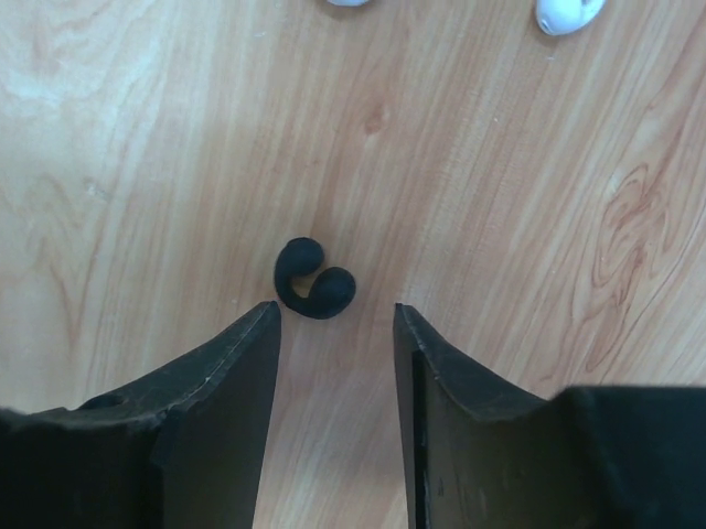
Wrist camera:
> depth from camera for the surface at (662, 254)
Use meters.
0.179
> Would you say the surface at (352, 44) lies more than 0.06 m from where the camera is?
Yes.
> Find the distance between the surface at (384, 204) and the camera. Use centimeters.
15.2
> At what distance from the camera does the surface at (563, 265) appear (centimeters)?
17.2
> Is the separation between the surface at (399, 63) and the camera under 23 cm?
Yes.
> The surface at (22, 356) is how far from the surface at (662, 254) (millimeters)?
226
